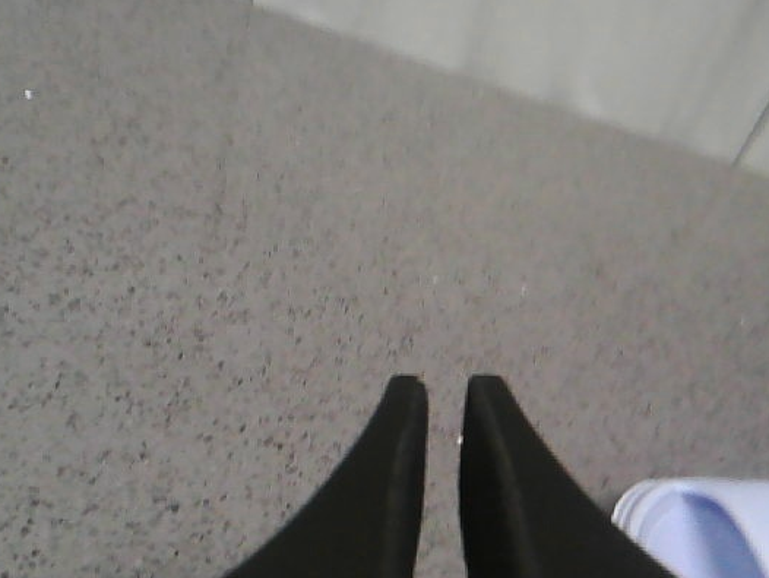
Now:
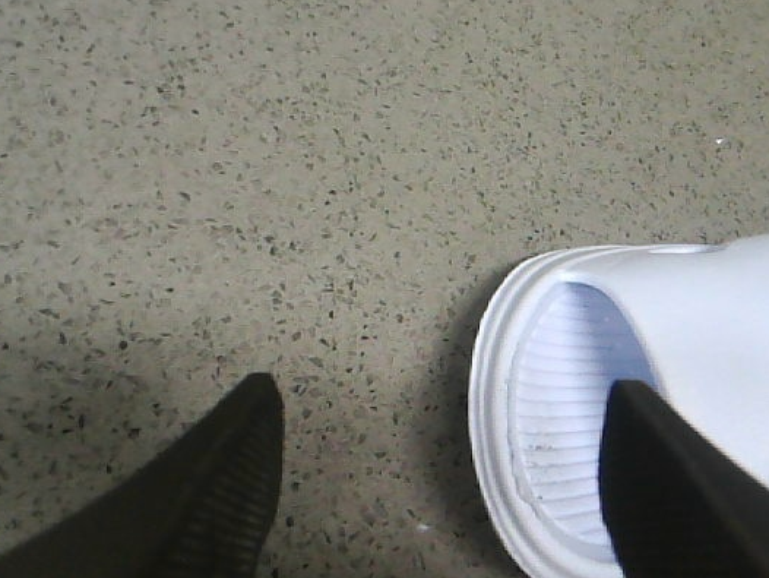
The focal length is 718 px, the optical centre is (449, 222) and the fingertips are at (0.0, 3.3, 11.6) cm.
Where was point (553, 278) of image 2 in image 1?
[665, 490]
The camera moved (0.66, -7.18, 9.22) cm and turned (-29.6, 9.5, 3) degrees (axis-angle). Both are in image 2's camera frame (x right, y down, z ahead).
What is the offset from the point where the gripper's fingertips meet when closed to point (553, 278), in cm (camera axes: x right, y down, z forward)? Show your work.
Match in image 1: (665, 490)
Lens distortion: small
Corrected for the turn = (665, 490) rotated by (29.6, -9.5, -3) degrees = (534, 96)
Parallax in y = 96 - 278 = -182 px
Pixels from centre = 96 - 222 = -126 px
Depth = (focal length * move down - pixels from centre * move ahead) / parallax = (718 * (-7.18) - (-126) * 9.22) / (-182) = (-5155.24 - (-1161.72)) / (-182) = -3993.52 / (-182) = 21.9 cm
Right of the camera = (x - centre x) * depth / focal length = (553 - 449) * 21.9 / 718 = 3.2 cm
Down from the camera = (y - centre y) * depth / focal length = (278 - 222) * 21.9 / 718 = 1.7 cm
From the fingertips = (right, down, depth) - fingertips = (3.2, 1.7, 21.9) - (0.0, 3.3, 11.6) = (3.2, -1.6, 10.3) cm
Between the fingers? no
